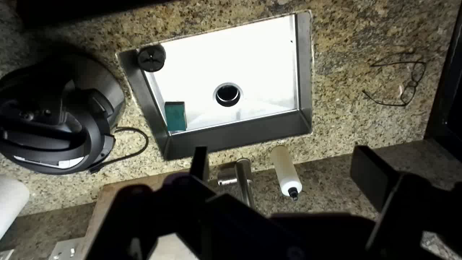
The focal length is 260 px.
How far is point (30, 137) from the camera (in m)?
0.514
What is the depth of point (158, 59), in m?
0.880
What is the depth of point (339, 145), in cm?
96.6
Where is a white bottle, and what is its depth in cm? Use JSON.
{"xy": [287, 177], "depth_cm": 82.5}
